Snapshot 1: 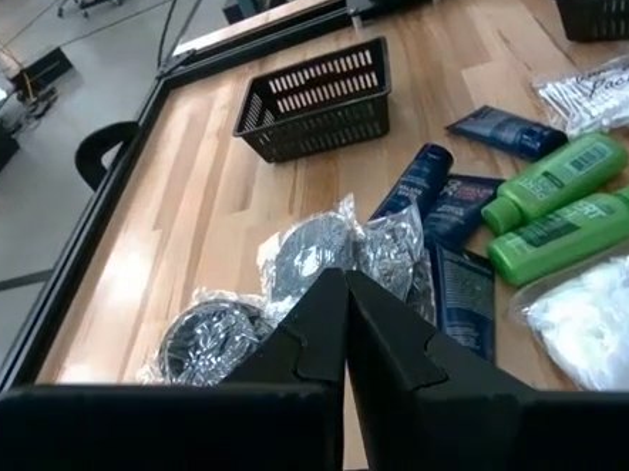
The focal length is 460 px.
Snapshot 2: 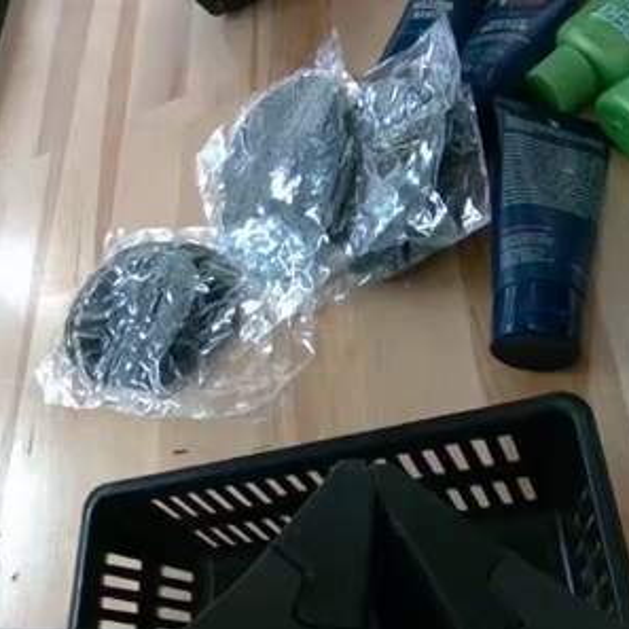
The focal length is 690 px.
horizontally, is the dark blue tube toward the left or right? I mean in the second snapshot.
right
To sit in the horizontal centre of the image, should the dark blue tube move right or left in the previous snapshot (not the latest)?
left
